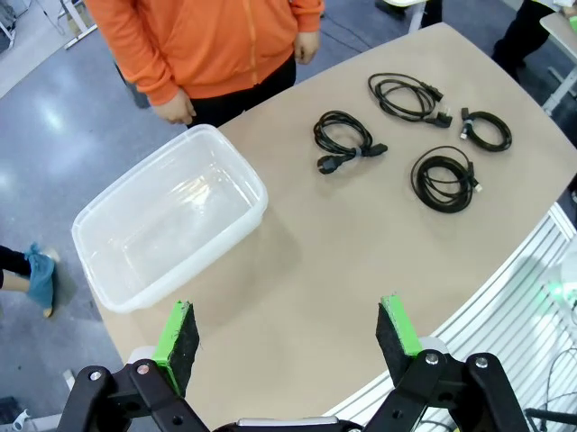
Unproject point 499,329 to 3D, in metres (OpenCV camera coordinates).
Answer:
(0.513, 0.261, 0.645)

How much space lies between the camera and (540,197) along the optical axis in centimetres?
60.0

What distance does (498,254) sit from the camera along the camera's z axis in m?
0.565

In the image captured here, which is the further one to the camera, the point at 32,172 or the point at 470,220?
the point at 32,172

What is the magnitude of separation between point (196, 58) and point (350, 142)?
0.389 metres

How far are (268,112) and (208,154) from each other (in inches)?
7.17

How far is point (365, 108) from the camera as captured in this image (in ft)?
2.282

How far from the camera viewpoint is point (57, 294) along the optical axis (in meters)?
1.486

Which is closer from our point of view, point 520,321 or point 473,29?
point 520,321

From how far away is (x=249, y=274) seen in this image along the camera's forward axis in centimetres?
58.4

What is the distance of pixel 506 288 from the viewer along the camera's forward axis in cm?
67.5

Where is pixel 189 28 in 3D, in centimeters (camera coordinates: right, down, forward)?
(-20.4, -40.5, 57.9)

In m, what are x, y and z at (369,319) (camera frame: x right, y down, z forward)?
(0.143, 0.171, 0.544)

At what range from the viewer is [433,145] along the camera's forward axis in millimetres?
656

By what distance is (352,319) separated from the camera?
0.547 meters

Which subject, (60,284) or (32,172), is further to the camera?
(32,172)

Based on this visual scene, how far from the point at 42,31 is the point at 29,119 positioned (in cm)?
139.8

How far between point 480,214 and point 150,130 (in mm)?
1824

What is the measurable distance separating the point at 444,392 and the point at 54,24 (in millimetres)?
3827

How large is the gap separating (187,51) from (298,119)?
0.961 ft

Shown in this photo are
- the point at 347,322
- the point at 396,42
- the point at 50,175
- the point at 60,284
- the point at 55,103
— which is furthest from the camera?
the point at 55,103

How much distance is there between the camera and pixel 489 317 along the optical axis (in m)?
0.657

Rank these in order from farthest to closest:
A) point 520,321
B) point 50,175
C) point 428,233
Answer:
point 50,175 > point 520,321 > point 428,233
